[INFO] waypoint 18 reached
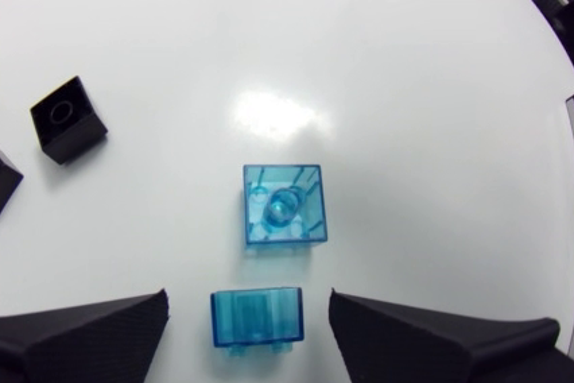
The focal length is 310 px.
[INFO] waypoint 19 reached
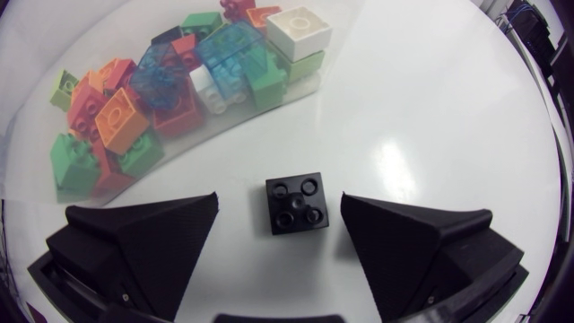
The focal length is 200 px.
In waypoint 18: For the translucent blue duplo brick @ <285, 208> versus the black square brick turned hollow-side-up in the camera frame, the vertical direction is down.
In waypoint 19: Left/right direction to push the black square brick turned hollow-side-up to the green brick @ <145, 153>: left.
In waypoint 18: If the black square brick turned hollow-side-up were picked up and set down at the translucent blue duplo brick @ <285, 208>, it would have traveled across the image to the right.
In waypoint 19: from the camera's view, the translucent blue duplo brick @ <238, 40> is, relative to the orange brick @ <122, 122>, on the right.
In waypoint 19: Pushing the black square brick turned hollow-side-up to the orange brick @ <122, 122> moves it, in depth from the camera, closer
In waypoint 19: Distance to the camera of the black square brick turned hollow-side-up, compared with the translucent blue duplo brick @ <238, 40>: farther.
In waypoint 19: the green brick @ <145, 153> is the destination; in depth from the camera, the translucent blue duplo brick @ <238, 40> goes farther
